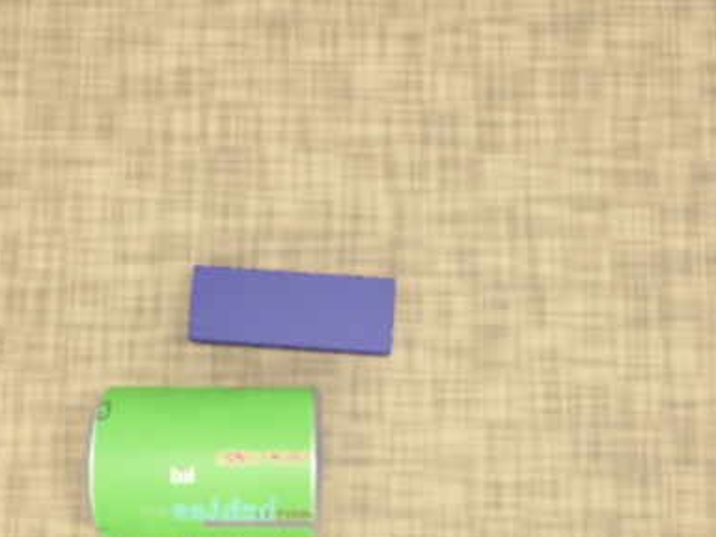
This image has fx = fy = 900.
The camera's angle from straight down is 9 deg.
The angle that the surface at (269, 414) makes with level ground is 40 deg.
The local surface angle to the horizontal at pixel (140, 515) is 39 deg.
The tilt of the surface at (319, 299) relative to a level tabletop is 0 deg.
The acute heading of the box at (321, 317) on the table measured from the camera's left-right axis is 4 deg.
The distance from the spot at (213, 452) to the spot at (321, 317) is 92 mm.
